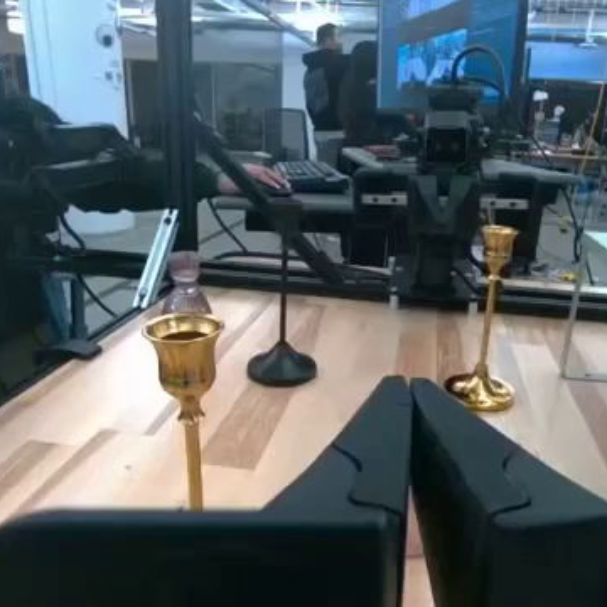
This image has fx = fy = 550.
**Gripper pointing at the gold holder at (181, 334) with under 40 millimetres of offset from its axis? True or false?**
false

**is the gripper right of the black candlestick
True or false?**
true

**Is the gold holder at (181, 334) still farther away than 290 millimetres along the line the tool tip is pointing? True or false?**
false

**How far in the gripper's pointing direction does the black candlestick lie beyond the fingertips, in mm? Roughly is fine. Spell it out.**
three hundred seventy-six millimetres

